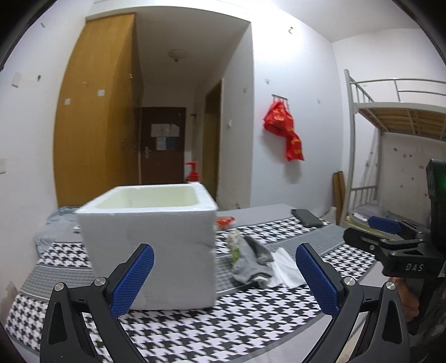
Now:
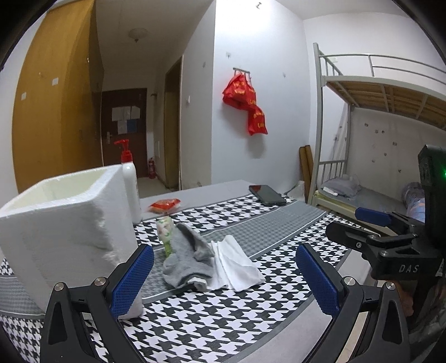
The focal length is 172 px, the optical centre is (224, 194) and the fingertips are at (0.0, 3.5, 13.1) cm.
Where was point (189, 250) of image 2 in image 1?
[253, 256]
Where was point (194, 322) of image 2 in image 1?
[259, 310]
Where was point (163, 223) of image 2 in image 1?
[234, 234]
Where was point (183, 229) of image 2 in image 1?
[249, 240]
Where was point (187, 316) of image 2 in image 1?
[253, 305]
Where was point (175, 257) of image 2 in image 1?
[243, 261]
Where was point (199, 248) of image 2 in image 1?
[262, 255]
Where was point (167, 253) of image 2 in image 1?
[234, 258]
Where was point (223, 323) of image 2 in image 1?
[280, 310]
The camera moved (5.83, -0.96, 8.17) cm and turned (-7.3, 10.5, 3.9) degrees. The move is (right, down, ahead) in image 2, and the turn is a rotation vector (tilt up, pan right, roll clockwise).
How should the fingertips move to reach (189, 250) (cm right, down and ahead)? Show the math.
In image 1: (253, 256)
Lens distortion: too large to triangulate
Estimated depth ~ 25.2 cm
Right of the camera ~ -5.4 cm
Down from the camera ~ 8.7 cm
Offset = (right, down, depth) - fingertips = (-5.4, 8.7, 25.2) - (0.0, 3.5, 13.1) = (-5.4, 5.2, 12.1) cm
Between the fingers? no
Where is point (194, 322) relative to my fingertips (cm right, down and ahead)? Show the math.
In image 1: (259, 310)
Lens distortion: too large to triangulate
Estimated depth ~ 16.5 cm
Right of the camera ~ -3.6 cm
Down from the camera ~ 15.6 cm
Offset = (right, down, depth) - fingertips = (-3.6, 15.6, 16.5) - (0.0, 3.5, 13.1) = (-3.6, 12.1, 3.4) cm
Between the fingers? no
